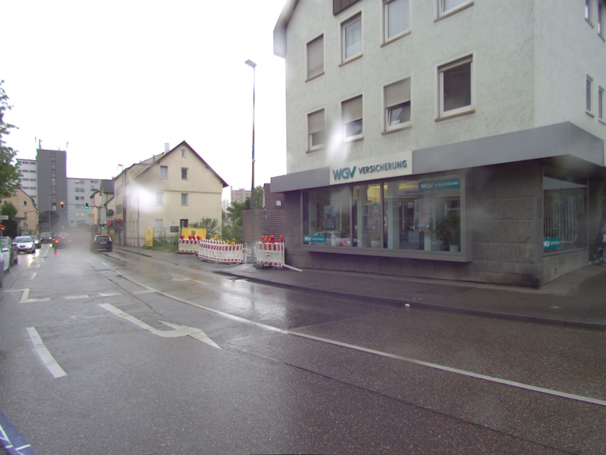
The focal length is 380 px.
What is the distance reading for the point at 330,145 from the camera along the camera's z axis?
14.1 metres

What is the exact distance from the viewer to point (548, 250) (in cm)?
925

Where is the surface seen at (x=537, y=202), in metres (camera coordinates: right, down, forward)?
(5.40, -0.56, 8.89)

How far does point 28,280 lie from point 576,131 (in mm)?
16794

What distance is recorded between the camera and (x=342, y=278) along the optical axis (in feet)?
40.5

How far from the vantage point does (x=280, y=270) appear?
1503 cm

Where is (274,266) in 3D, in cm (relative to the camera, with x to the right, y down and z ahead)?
(-120, 158, 1570)

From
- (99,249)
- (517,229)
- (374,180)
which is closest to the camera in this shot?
(517,229)

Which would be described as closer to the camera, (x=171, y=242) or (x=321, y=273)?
(x=321, y=273)

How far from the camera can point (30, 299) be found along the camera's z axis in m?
9.24

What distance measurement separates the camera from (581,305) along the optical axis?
742 centimetres

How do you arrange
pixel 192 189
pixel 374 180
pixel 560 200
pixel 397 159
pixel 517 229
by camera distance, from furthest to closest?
1. pixel 192 189
2. pixel 560 200
3. pixel 374 180
4. pixel 397 159
5. pixel 517 229

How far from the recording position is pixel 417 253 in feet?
35.8

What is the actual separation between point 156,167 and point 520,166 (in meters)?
38.7

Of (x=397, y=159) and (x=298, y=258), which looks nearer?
(x=397, y=159)

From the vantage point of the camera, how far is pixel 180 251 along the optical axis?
27.9m

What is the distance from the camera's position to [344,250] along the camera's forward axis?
43.0ft

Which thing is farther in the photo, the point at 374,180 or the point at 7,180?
the point at 7,180

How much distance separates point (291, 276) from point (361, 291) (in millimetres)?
3830

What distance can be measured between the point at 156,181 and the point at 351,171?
33.8m

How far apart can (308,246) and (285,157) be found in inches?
158

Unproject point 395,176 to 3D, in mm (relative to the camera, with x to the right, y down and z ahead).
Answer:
(2749, -1463, 11316)

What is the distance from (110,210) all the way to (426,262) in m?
63.2
